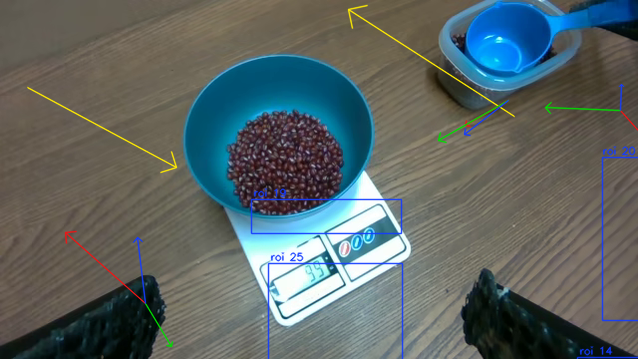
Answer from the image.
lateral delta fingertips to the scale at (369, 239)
Right 2.0 inches
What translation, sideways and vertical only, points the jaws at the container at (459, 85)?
Right 6.8 inches / up 0.1 inches
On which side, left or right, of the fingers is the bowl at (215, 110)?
Left
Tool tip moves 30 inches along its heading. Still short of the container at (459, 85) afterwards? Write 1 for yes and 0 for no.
0
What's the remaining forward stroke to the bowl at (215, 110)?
Approx. 9.8 inches
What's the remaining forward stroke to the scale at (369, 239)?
Approx. 8.0 inches
